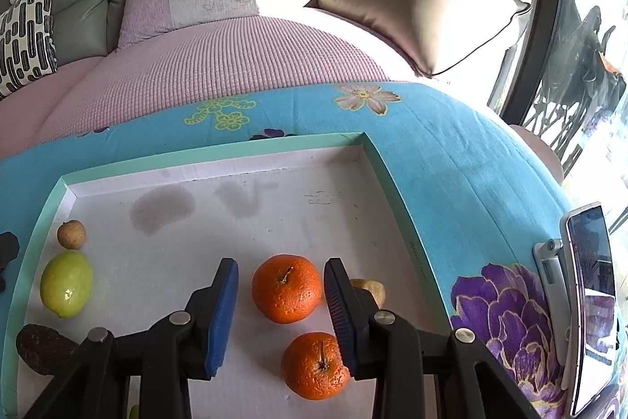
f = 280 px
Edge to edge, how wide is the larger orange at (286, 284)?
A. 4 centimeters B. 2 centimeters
A
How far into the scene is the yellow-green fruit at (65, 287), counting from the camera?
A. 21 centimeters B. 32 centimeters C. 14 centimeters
C
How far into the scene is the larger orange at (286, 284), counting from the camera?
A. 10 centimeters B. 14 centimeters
B
